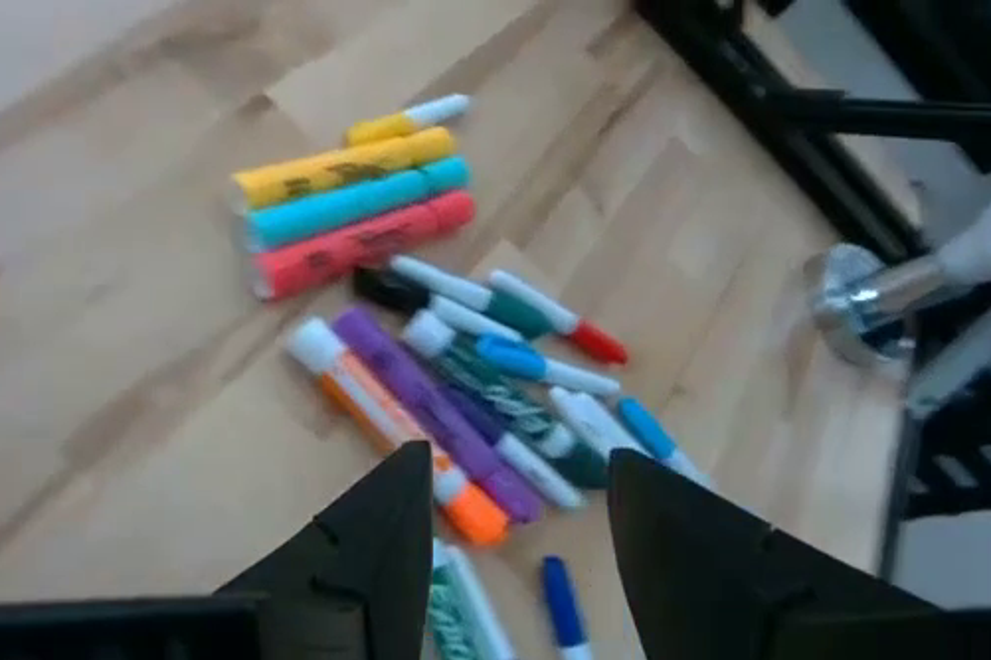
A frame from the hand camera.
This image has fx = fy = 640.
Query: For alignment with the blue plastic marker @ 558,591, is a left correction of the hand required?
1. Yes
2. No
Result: 2. No
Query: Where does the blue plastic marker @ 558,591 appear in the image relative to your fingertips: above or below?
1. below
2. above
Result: 1. below
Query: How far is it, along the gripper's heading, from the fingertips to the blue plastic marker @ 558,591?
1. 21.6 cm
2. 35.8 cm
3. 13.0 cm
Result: 3. 13.0 cm
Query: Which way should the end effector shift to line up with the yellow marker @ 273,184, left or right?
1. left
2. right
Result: 1. left
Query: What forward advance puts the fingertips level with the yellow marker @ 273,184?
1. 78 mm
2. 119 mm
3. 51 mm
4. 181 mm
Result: 4. 181 mm
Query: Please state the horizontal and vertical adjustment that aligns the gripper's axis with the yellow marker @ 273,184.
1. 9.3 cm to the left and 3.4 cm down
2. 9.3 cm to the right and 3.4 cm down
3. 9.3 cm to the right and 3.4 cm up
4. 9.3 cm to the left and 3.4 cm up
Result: 4. 9.3 cm to the left and 3.4 cm up
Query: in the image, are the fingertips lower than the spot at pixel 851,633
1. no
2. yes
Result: 1. no
